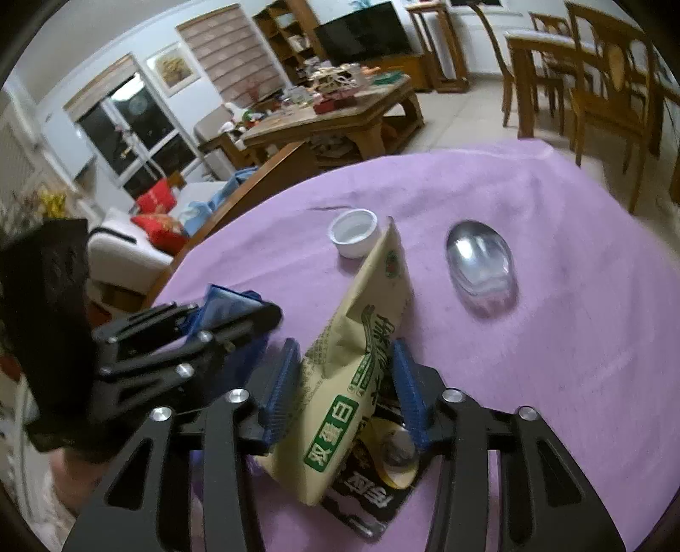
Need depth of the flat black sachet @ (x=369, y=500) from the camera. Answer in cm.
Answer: around 10.8 centimeters
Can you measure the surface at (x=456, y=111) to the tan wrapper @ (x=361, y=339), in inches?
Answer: around 97.3 inches
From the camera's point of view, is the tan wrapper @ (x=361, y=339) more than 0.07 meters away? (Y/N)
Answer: Y
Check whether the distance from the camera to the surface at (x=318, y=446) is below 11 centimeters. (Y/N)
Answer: Y
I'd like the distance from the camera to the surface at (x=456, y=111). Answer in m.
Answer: around 1.769 meters
